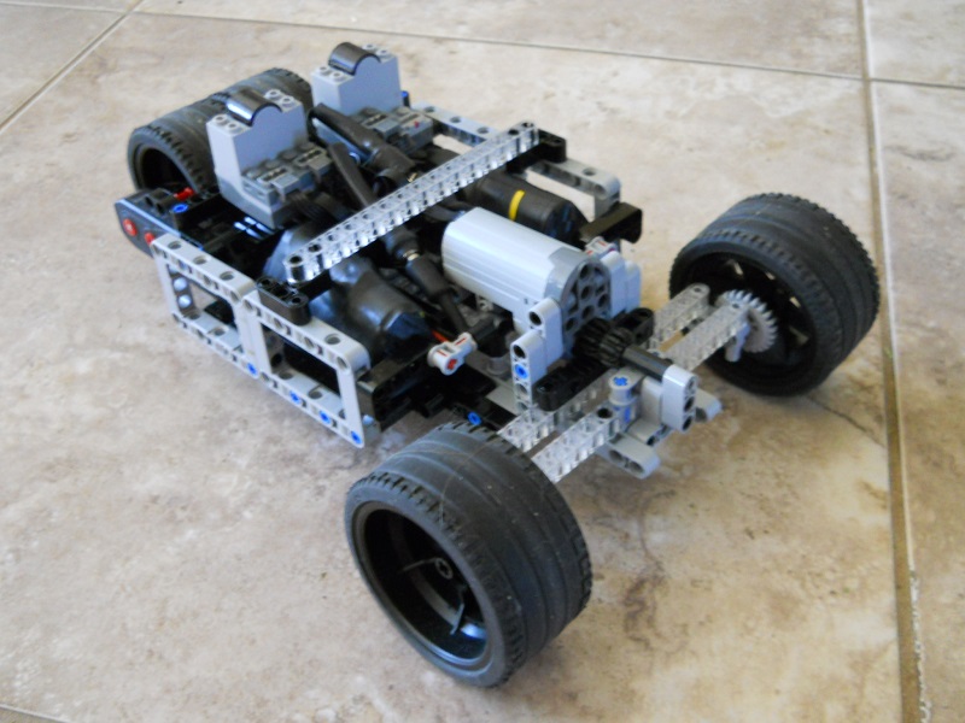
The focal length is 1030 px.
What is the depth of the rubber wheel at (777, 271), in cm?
38.5
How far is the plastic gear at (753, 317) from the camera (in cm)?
37.4
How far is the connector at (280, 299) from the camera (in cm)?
33.6
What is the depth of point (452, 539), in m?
0.280
